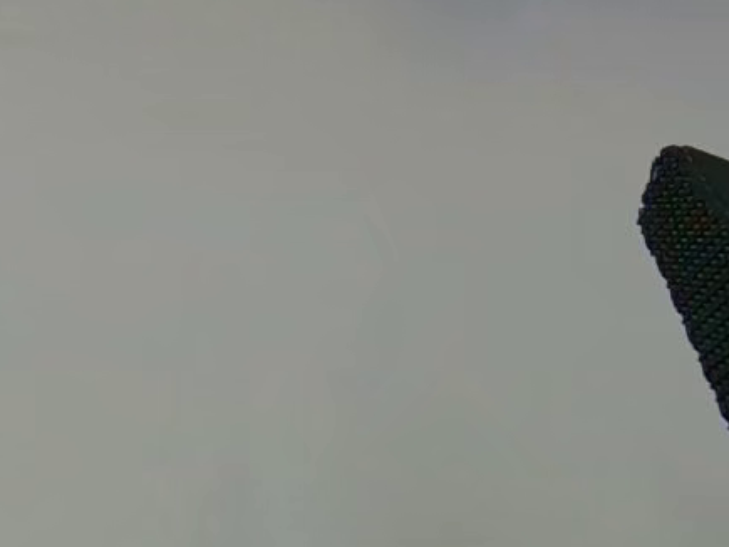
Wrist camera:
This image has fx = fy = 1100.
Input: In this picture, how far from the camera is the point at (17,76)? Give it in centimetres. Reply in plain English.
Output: The camera sees the point at (17,76) at a depth of 41.3 cm.
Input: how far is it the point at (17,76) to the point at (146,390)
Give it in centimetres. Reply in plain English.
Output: The estimated distance from the point at (146,390) to the point at (17,76) is 18.0 cm.
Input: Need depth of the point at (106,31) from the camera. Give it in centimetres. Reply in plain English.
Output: The depth of the point at (106,31) is 44.5 cm.
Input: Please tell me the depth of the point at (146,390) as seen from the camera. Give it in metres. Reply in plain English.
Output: Along the camera's viewing axis, the point at (146,390) is 0.294 m out.
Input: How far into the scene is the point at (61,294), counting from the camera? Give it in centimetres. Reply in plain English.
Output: The distance from the camera to the point at (61,294) is 32.0 cm.
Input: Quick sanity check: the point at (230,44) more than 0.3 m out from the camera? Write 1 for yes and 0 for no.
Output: 1
